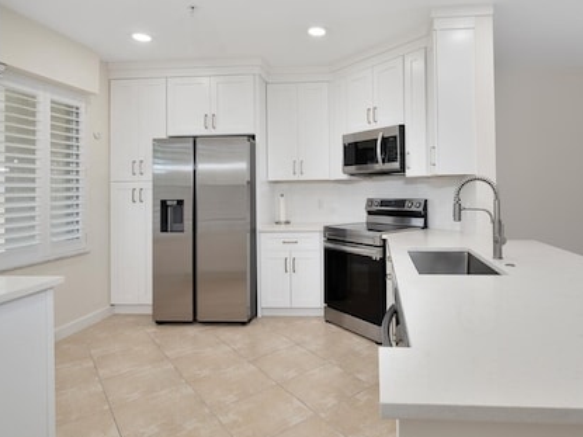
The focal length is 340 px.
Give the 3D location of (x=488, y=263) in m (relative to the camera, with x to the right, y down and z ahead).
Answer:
(0.98, 0.22, 1.52)

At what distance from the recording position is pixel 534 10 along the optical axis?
2.18 metres

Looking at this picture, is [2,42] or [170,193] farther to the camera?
[170,193]

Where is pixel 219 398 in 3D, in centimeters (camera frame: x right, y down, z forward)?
(-40, 109, 219)

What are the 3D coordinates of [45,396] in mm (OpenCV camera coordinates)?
(-940, 702, 1559)

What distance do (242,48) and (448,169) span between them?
86.2 inches

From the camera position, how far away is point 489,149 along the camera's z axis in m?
2.31

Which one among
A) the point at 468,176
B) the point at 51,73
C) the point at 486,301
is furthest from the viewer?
the point at 51,73

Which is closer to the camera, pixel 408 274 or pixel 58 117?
pixel 408 274

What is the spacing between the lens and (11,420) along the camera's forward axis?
143 centimetres

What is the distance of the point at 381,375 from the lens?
58 centimetres

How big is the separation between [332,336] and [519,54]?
3303 mm

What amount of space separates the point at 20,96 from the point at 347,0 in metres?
2.68

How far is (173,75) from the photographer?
11.9 ft

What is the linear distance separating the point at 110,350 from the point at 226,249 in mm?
1171

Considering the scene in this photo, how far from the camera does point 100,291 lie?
3.79m

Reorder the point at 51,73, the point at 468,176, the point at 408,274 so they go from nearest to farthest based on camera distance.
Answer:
the point at 408,274
the point at 468,176
the point at 51,73

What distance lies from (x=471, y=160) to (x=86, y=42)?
3.49 meters

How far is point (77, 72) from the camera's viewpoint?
3.33m

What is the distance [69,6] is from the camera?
268 cm

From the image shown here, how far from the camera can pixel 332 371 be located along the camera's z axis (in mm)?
2360

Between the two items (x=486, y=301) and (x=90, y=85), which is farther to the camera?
(x=90, y=85)

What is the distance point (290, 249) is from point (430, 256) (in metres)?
1.76
